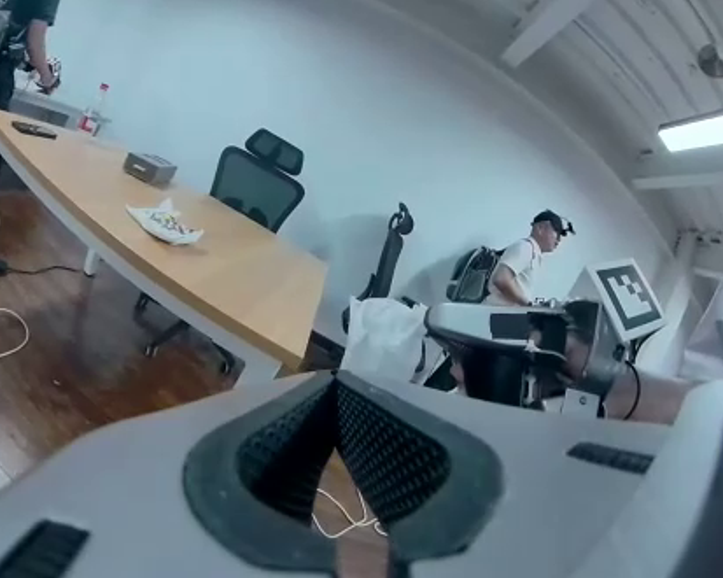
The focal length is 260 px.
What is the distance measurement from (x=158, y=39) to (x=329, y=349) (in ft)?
10.525

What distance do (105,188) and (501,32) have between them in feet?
9.022

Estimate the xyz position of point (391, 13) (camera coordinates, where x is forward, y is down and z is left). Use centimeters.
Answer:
(140.3, -212.2, -31.1)

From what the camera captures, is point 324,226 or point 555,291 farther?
point 555,291

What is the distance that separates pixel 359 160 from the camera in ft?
5.842

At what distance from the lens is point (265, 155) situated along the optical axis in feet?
4.361

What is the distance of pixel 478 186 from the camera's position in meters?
1.895

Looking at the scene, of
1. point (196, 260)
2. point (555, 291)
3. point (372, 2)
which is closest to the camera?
point (196, 260)

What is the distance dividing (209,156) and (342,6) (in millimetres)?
1676

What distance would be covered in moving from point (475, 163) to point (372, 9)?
1.526m

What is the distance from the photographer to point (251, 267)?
0.605 metres

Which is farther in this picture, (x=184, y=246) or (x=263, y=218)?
(x=263, y=218)

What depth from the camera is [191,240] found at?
48.2 centimetres

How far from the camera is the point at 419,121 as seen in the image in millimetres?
1724

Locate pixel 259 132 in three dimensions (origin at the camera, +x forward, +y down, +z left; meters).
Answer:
(1.252, -0.882, 0.567)

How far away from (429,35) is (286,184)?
170.7 centimetres

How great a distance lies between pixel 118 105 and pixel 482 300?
11.021ft

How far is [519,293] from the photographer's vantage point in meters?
1.501

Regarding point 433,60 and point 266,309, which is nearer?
point 266,309

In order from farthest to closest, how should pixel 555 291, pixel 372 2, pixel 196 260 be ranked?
pixel 555 291 > pixel 372 2 > pixel 196 260

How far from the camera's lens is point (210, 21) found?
4.360 ft

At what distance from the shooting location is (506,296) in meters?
1.532

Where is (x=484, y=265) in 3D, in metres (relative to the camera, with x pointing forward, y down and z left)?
(1.682, -0.138, -0.806)
